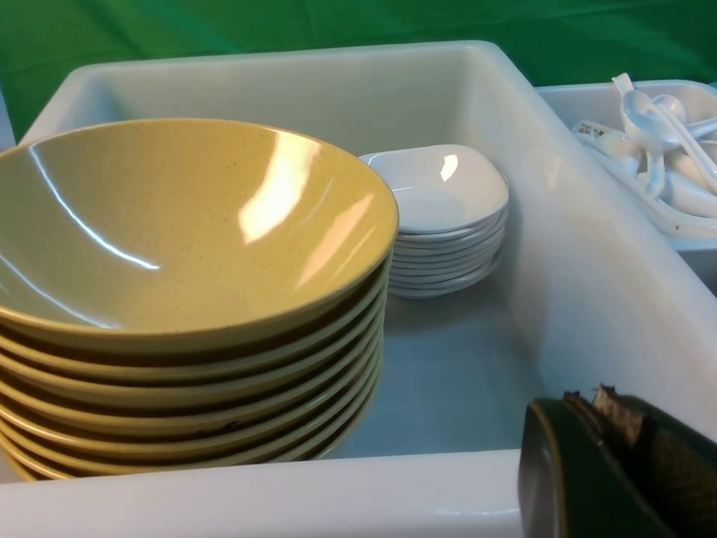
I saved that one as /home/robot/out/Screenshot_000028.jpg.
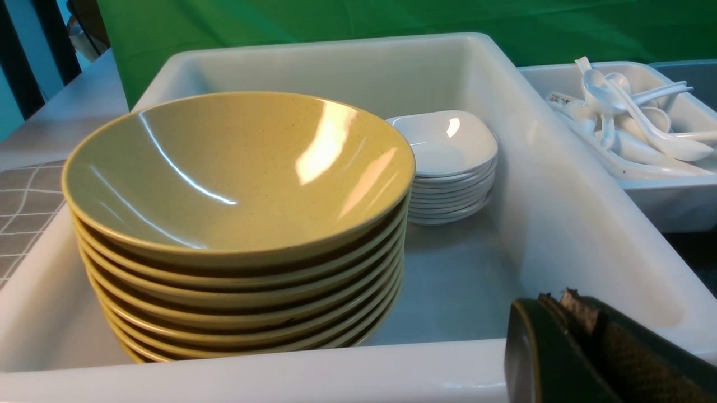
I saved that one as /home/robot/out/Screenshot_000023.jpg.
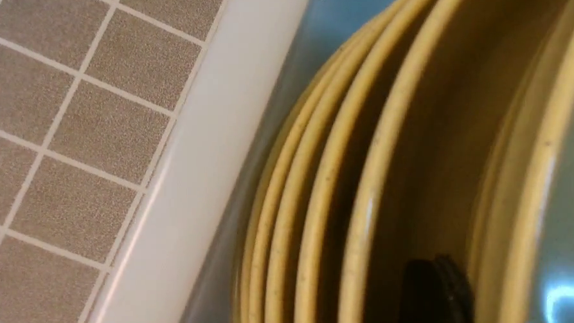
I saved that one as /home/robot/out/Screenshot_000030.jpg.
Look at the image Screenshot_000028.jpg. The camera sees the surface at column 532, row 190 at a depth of 50.5 cm.
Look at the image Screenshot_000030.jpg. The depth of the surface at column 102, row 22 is 30.6 cm.
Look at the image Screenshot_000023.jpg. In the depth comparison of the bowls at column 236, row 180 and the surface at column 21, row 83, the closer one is the bowls at column 236, row 180.
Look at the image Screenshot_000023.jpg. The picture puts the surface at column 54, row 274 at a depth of 31.0 cm.
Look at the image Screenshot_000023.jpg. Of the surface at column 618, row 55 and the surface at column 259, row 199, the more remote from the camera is the surface at column 618, row 55.
